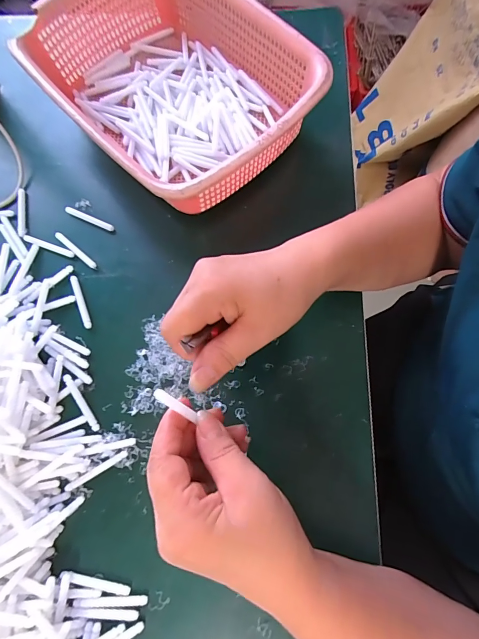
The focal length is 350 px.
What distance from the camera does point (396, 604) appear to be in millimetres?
214

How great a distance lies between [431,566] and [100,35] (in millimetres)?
703

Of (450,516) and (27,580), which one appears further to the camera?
(450,516)

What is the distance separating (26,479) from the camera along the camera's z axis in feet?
0.991

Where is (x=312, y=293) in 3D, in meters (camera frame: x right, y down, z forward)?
(0.054, -0.019, 0.253)

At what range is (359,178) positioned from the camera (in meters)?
1.083

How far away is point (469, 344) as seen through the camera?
9.44 inches

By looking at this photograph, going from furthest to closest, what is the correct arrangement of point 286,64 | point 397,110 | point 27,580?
1. point 397,110
2. point 286,64
3. point 27,580

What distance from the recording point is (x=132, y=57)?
0.436m

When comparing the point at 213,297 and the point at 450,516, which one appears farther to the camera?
the point at 450,516

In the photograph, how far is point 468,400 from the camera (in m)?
0.236

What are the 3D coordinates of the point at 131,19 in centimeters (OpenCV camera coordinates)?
(-12.5, -35.2, 43.0)

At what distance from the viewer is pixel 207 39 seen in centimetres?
42.9

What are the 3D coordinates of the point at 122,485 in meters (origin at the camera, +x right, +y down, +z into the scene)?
(-0.102, 0.147, 0.309)

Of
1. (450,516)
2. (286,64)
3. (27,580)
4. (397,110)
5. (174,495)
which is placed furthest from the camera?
(397,110)

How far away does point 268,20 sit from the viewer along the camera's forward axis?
1.164 feet

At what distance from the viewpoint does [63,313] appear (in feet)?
1.182

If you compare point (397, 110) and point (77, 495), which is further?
point (397, 110)

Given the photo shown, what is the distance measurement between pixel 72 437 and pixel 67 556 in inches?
3.81

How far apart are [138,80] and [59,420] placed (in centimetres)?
37.8

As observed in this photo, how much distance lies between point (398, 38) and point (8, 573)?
1.592 m

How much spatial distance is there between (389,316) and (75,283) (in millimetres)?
394

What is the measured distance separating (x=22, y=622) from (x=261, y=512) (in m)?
0.222
